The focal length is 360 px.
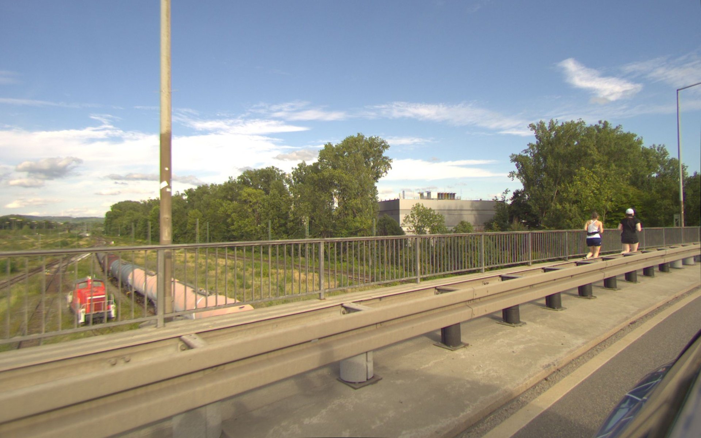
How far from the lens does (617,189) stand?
198 ft

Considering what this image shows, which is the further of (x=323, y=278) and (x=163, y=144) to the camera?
(x=323, y=278)

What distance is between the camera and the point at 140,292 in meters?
44.7

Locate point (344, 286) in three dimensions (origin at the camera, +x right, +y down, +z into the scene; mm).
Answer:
(-251, 9598, 50421)

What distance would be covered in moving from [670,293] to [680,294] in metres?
0.41

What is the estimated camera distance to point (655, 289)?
23.2 ft

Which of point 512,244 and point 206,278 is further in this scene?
point 206,278

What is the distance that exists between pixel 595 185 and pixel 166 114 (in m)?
68.9

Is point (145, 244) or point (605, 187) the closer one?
point (145, 244)

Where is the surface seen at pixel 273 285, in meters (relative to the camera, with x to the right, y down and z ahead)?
(-11.45, 10.78, 57.61)

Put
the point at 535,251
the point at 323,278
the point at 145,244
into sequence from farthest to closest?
the point at 323,278 > the point at 535,251 > the point at 145,244

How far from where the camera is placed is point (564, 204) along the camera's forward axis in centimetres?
6315

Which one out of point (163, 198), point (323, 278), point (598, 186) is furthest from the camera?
point (598, 186)

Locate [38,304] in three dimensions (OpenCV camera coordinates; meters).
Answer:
(-40.41, 11.42, 47.73)

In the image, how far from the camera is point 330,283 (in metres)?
53.1

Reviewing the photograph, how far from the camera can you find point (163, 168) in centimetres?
481

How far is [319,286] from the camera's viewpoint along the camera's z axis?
53.5 metres

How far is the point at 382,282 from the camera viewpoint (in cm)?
5720

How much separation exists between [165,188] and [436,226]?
68.8 m

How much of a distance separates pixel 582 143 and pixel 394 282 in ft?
187

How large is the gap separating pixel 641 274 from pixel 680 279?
69cm

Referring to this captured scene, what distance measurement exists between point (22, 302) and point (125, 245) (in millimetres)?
60917

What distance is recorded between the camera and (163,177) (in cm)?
482
